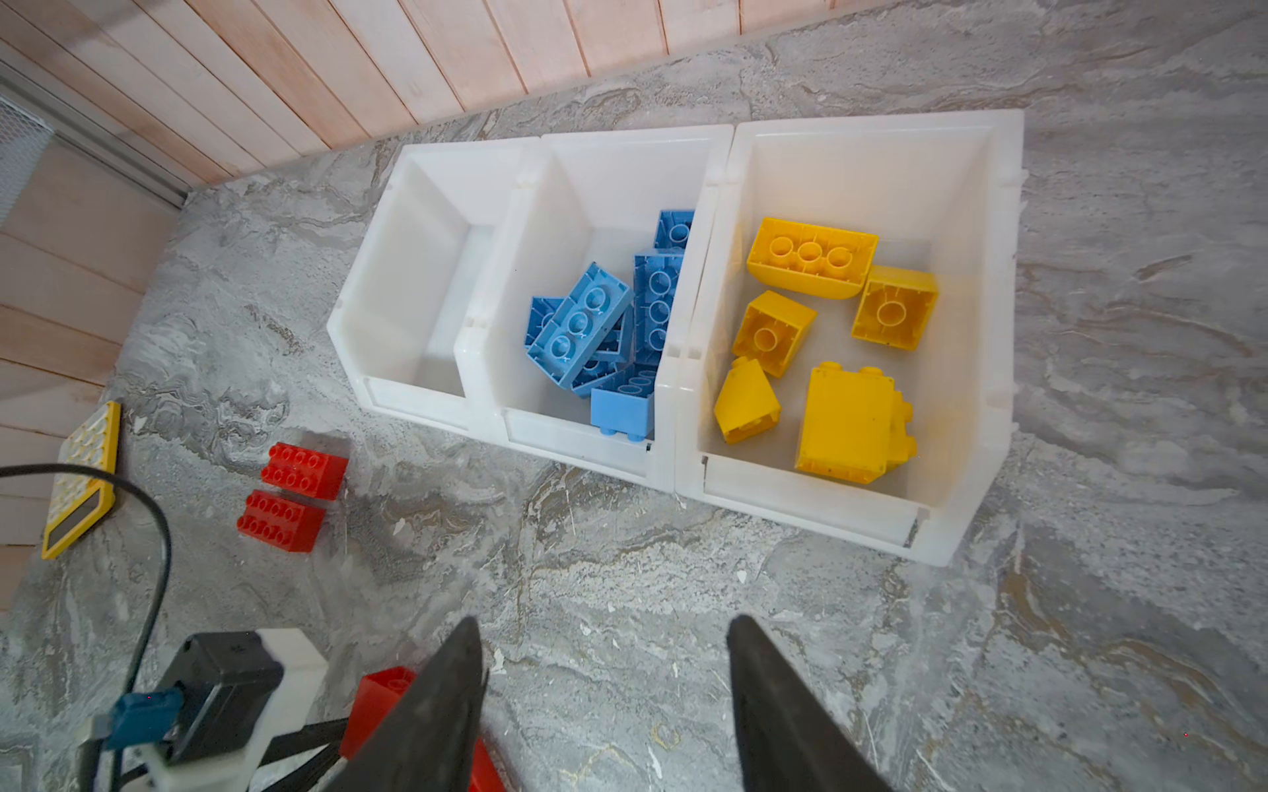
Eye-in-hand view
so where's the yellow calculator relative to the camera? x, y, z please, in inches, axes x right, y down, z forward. (-20.5, 4.2, 17.4)
